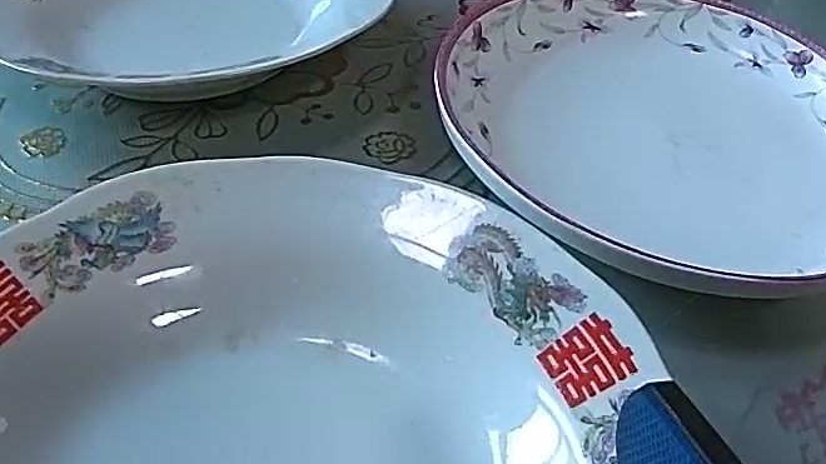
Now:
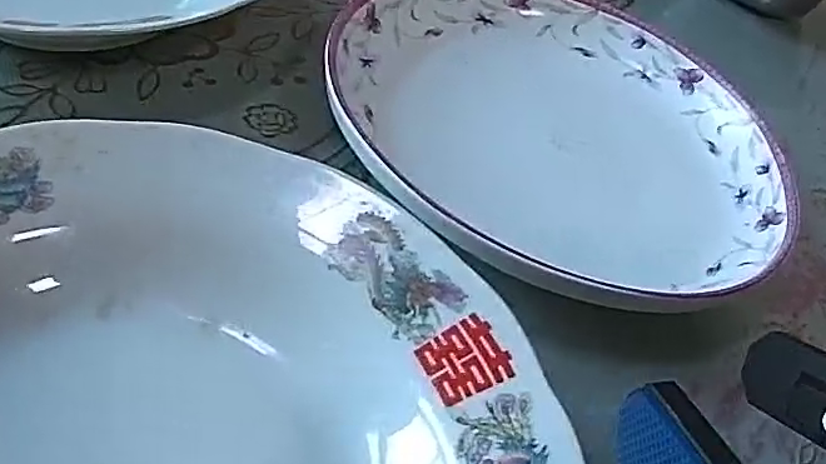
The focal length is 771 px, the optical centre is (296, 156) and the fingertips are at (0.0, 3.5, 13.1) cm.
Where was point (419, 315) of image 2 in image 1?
[540, 320]
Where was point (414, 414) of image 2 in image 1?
[536, 412]
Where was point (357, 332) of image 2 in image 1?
[479, 341]
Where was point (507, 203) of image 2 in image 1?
[625, 203]
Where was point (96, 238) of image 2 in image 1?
[221, 272]
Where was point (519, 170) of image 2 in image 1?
[635, 170]
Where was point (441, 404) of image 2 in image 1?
[565, 406]
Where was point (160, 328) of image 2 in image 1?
[286, 353]
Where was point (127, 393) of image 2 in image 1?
[255, 417]
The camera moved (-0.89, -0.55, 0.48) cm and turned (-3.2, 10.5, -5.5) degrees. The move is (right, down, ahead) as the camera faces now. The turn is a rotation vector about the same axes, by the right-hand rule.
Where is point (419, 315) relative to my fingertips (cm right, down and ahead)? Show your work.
Same point in image 1: (540, 320)
Lens distortion: too large to triangulate
Depth by eye ~ 19.6 cm
Right of the camera = (x - centre x) * depth / focal length = (419 - 296) * 19.6 / 771 = 3.1 cm
Down from the camera = (y - centre y) * depth / focal length = (315 - 156) * 19.6 / 771 = 4.0 cm
Offset = (right, down, depth) - fingertips = (3.1, 4.0, 19.6) - (0.0, 3.5, 13.1) = (3.1, 0.5, 6.5) cm
Between the fingers? no
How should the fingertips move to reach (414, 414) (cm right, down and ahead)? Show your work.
Same point in image 1: (536, 412)
Lens distortion: too large to triangulate
Depth by eye ~ 18.0 cm
Right of the camera ~ 2.9 cm
Down from the camera ~ 6.3 cm
Offset = (right, down, depth) - fingertips = (2.9, 6.3, 18.0) - (0.0, 3.5, 13.1) = (2.9, 2.8, 4.9) cm
Between the fingers? no
